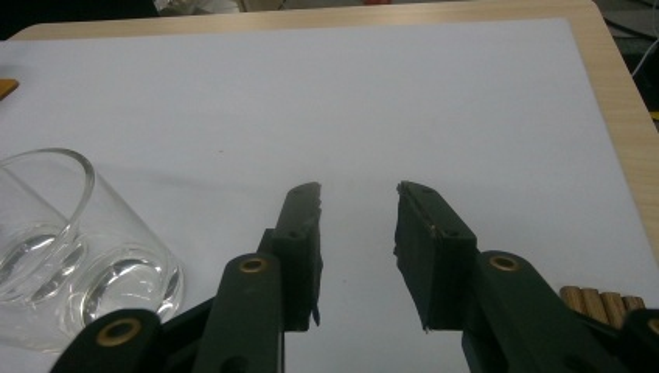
- Checking: how far is point column 156, row 210 from point column 418, row 229 in m?
= 0.20
- Estimate how far from the lens point column 418, row 229 is. [m]
= 0.08
- What's the distance between point column 624, row 238 and point column 81, row 47 in m?
= 0.55
- What distance is point column 81, row 47 from the camera at in m?
= 0.41
- How much distance separates the camera from point column 156, row 210 in m?
= 0.23
- Looking at this photo, what's the depth of point column 535, row 261 in m?
= 0.17
- Can you tell how much farther the camera is from point column 27, row 137 than from point column 624, row 238 in m?
= 0.14
